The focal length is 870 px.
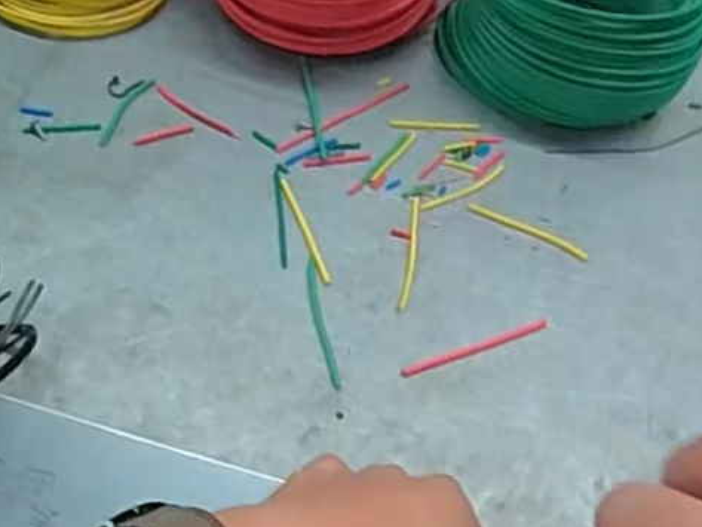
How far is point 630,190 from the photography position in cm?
64.6

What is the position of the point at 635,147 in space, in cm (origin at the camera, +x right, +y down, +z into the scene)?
(21.4, -8.8, 67.6)

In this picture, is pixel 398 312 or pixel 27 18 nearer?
pixel 398 312

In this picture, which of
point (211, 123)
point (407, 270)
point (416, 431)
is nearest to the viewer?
point (416, 431)

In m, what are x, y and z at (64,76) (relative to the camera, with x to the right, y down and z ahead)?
(-0.213, -0.139, 0.626)

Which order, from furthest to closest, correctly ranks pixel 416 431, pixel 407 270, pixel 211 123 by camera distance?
pixel 211 123
pixel 407 270
pixel 416 431

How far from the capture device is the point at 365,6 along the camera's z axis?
632 millimetres

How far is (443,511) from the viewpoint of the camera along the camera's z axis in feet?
1.089

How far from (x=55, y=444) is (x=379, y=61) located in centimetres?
41.4

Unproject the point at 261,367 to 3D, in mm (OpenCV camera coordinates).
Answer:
(-53, 61, 505)

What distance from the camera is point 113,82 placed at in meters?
0.628

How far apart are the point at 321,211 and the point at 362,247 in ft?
0.130

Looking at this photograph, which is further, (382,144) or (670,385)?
(382,144)

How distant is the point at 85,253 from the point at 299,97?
0.212 meters

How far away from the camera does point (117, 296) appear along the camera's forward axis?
51.6cm

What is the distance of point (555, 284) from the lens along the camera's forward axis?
57.7cm

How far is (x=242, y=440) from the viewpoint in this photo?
474 millimetres

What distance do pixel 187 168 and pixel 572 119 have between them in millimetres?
294

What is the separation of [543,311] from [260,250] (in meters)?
0.185

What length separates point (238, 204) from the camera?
1.898 ft

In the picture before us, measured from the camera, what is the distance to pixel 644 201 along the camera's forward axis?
640 millimetres

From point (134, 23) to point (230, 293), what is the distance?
279 mm

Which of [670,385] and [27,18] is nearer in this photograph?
[670,385]
